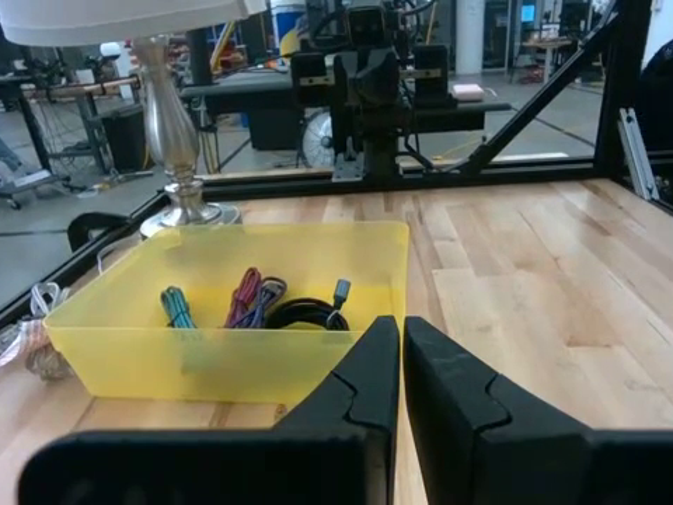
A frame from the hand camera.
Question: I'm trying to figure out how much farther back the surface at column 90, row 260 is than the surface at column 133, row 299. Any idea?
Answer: 167 mm

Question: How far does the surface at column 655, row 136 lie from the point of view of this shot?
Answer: 789 mm

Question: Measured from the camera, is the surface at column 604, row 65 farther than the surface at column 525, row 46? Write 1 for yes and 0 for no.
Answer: 0

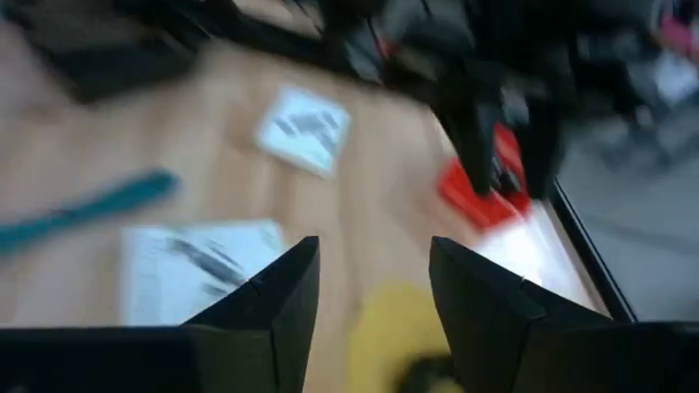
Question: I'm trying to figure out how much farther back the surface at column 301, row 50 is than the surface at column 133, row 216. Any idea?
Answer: 208 mm

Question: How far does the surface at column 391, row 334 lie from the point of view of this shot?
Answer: 306 mm

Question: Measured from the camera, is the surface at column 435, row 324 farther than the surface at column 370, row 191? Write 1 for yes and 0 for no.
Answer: 0

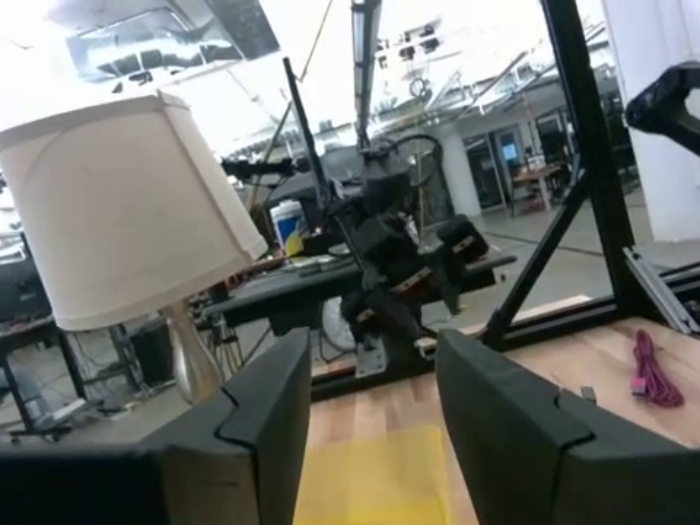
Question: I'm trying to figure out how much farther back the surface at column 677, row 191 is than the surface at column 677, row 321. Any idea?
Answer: 2863 mm

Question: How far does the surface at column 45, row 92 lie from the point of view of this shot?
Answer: 3501 mm

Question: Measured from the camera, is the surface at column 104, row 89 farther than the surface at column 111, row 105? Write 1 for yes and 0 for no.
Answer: 1

